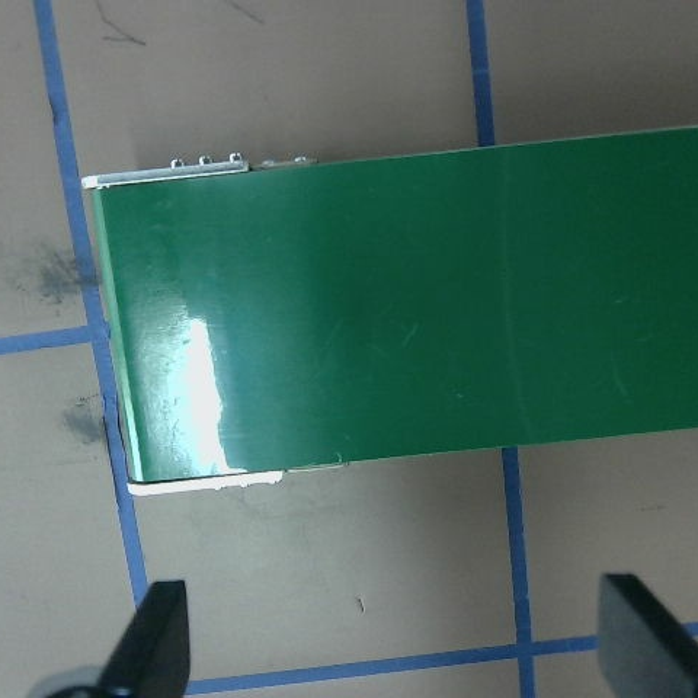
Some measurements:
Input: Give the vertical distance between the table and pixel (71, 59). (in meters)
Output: About 0.000m.
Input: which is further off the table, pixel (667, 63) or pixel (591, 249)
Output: Pixel (591, 249).
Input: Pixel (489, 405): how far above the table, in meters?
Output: About 0.069m.
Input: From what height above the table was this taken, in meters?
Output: About 0.403m.
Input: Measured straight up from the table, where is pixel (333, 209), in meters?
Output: About 0.068m.
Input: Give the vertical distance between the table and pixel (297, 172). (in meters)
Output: About 0.069m.
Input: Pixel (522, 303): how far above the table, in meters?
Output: About 0.067m.
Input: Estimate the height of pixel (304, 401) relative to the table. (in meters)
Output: About 0.069m.
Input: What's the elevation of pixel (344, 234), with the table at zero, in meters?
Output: About 0.068m.
